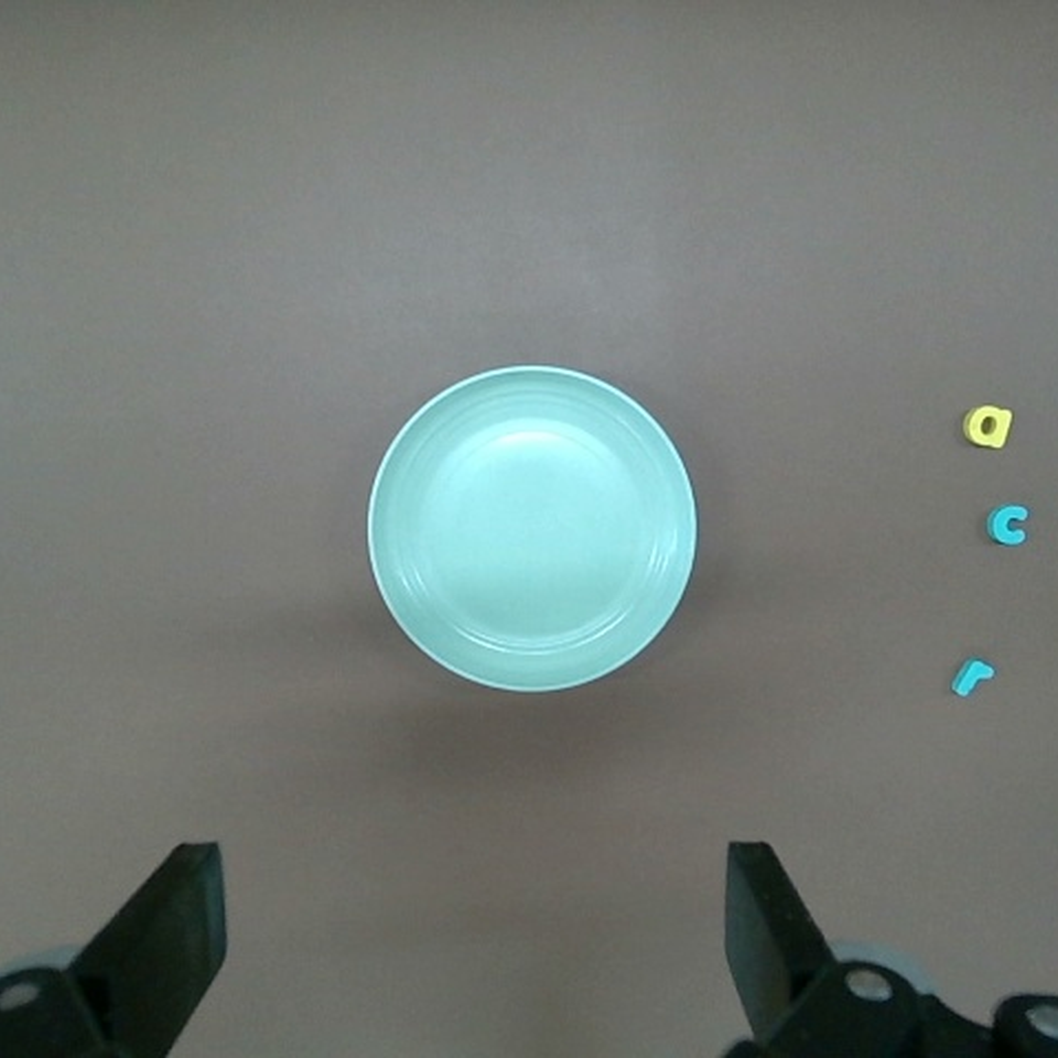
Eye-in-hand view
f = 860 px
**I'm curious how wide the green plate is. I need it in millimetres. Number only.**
197

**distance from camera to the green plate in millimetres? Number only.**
532

